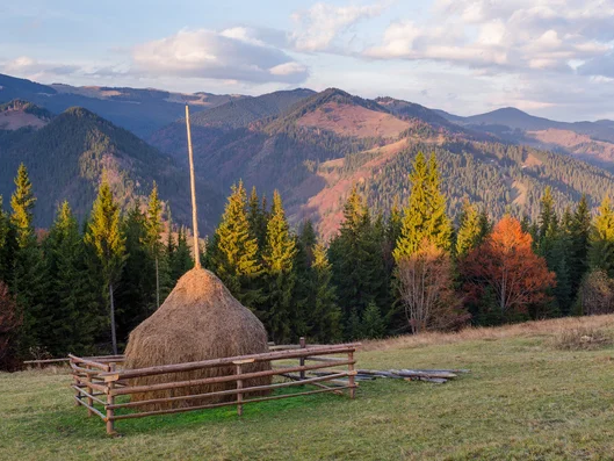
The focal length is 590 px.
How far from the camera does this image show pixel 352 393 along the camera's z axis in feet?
55.3

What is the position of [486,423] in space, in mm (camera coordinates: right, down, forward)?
(3866, 4141, 12697)

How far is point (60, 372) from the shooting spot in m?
28.8

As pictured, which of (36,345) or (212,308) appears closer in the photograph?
(212,308)

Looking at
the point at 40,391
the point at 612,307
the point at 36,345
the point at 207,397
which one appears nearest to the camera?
the point at 207,397

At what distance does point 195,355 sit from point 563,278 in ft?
196

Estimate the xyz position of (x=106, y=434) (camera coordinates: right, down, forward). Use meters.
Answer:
(-4.60, 4.68, 13.73)

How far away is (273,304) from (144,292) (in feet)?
42.0

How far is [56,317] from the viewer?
45.8 metres

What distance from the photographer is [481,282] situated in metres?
59.3

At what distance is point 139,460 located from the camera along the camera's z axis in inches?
437

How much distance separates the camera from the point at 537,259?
58.2 metres

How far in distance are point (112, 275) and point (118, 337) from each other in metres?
7.48

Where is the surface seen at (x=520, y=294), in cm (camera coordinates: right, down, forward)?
(2097, 627, 5795)

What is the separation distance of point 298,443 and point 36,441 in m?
6.01

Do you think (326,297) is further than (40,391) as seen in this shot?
Yes

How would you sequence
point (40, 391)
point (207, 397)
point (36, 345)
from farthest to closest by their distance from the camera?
point (36, 345) → point (40, 391) → point (207, 397)

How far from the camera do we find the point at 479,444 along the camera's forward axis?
10.8 metres

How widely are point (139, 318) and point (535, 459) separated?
48.8 metres

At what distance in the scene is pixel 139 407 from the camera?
15664 mm

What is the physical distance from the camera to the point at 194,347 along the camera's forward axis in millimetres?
16292

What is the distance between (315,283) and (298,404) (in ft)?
129

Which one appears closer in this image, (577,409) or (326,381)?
(577,409)
